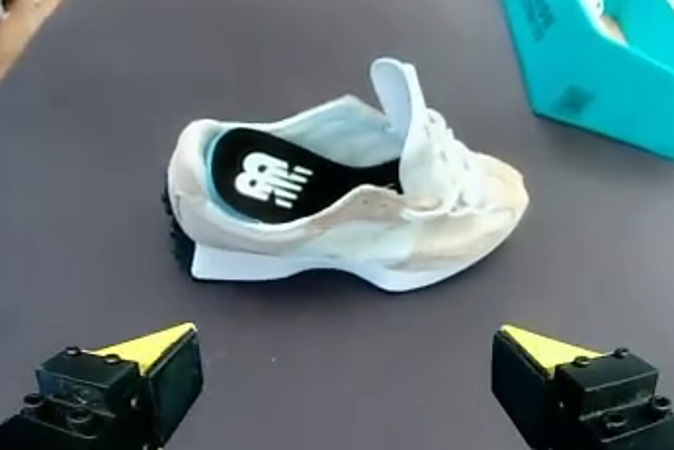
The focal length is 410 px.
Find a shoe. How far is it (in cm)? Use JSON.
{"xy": [409, 177], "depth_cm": 23.7}
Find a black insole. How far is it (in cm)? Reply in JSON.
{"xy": [266, 177], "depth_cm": 27.0}
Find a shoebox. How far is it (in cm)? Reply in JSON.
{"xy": [639, 85], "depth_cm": 39.2}
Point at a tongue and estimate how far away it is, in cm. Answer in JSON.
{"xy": [395, 83], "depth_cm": 23.3}
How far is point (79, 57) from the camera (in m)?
0.381
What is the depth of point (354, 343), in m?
0.296
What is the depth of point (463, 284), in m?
0.337
